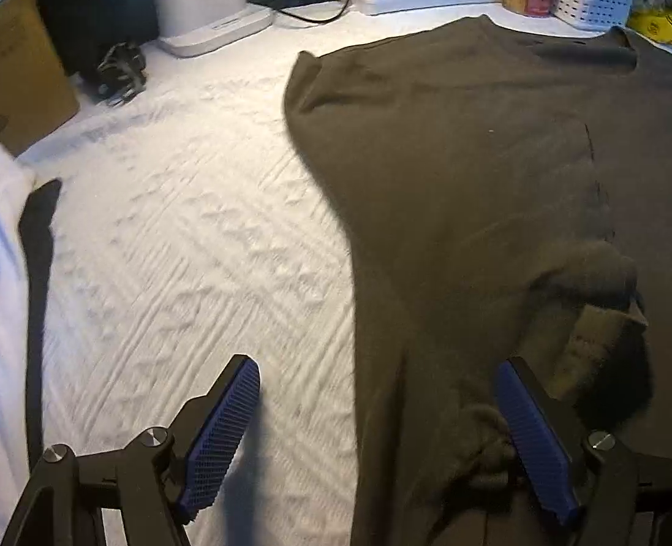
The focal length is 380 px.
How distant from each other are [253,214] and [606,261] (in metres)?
0.148

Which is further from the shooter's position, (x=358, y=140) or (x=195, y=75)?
(x=195, y=75)

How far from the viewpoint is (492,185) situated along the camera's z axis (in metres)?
0.153

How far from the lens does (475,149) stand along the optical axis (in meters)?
0.166

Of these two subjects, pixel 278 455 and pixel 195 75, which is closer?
pixel 278 455

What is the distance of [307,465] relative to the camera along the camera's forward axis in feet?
0.351

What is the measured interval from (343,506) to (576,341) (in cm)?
8.9

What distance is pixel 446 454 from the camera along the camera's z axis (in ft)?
0.301

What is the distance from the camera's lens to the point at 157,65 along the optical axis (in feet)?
0.895

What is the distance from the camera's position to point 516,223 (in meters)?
0.140

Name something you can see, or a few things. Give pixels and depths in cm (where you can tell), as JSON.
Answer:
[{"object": "dark brown T-shirt", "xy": [504, 154], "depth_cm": 16.4}, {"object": "black strap", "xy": [39, 278]}]

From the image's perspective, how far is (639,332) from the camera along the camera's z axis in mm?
92

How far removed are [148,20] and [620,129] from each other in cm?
43.1

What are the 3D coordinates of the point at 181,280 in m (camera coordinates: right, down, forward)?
(-0.064, 0.004, 0.147)

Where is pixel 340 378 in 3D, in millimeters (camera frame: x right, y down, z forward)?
(1, 35, 121)

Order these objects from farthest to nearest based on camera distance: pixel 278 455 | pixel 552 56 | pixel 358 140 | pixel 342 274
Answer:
pixel 552 56, pixel 358 140, pixel 342 274, pixel 278 455

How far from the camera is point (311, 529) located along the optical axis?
0.096 m

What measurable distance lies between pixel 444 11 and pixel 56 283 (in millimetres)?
384
